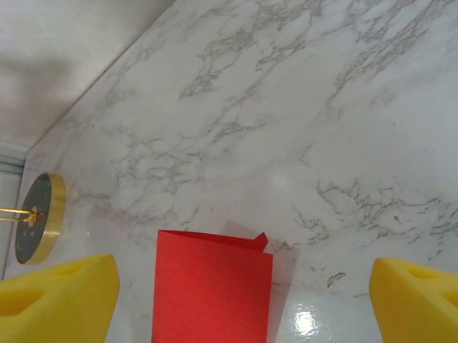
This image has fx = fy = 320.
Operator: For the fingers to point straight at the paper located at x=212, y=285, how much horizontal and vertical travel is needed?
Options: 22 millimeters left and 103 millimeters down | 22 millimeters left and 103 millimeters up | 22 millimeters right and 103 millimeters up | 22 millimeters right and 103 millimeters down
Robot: 22 millimeters left and 103 millimeters down
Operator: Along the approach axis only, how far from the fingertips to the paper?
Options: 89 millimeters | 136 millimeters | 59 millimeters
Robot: 89 millimeters
